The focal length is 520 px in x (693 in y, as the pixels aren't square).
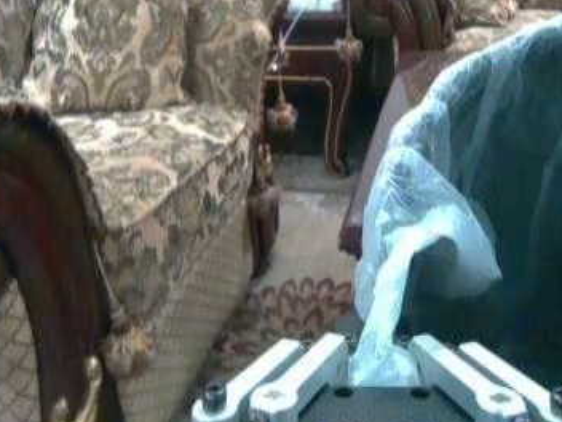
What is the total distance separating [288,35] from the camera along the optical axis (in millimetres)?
1947

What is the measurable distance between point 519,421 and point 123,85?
1298 millimetres

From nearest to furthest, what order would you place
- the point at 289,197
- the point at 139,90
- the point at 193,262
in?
the point at 193,262, the point at 139,90, the point at 289,197

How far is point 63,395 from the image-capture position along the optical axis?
0.82 m

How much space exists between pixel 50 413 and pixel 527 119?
2.547ft

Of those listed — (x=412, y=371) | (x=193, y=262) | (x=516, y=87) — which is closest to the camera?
(x=412, y=371)

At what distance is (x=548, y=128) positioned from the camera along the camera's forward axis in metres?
0.23

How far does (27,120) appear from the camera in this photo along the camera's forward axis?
2.327 ft

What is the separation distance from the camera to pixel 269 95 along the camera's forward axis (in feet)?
5.55

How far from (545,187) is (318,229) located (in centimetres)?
154.5

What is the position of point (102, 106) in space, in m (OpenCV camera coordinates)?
(-0.431, -0.196, 1.316)

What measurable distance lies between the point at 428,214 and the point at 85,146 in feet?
3.44

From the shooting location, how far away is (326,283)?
60.61 inches

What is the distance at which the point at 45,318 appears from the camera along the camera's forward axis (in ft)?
2.60

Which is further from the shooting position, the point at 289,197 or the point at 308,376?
the point at 289,197

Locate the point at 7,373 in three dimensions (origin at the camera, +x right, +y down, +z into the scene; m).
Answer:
(-0.381, 0.168, 0.792)

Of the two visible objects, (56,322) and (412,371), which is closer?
(412,371)

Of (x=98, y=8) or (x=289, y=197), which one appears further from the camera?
(x=289, y=197)

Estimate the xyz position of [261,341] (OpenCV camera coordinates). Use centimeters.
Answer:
(-4.7, 24.8, 137.9)

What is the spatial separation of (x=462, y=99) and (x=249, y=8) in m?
1.24

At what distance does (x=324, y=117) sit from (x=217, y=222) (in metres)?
1.01

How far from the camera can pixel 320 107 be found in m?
2.06

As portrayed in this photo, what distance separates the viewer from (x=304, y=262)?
64.52 inches
